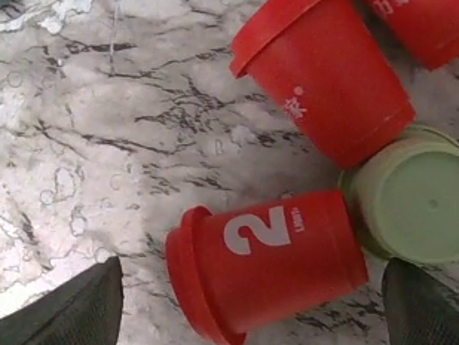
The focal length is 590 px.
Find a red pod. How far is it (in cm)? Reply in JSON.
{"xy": [306, 46], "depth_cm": 13.3}
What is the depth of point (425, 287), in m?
0.121
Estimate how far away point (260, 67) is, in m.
0.139
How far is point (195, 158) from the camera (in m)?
0.169
